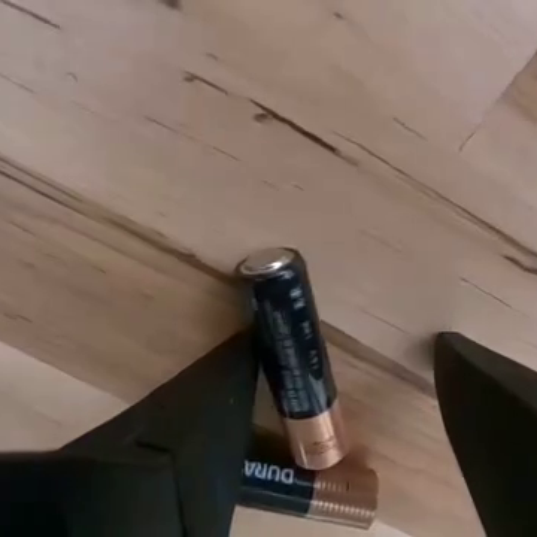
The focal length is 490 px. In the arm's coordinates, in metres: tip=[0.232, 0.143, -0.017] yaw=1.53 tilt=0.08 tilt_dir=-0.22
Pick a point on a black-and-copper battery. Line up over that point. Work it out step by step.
Black-and-copper battery: at (296, 358)
Where the gripper would land: (353, 350)
Gap right in the image ~ -0.012 m
Gap up in the image ~ 0.008 m
Image right, in the arm's axes = (cos(yaw), sin(yaw)) = (cos(1.53), sin(1.53)) = (0.041, 0.999)
Image up, in the arm's axes = (-sin(yaw), cos(yaw)) = (-0.999, 0.041)
Move = gap right * image right + gap up * image up = -0.012 * (0.041, 0.999) + 0.008 * (-0.999, 0.041) = (-0.008, -0.012) m
Target = tip + move = (0.232, 0.143) + (-0.008, -0.012) = (0.224, 0.131) m
Length of the move = sqrt((-0.008)**2 + (-0.012)**2) = 0.014 m
Lined up to begin with (within 0.02 m)? 0.014 < 0.02, so yes
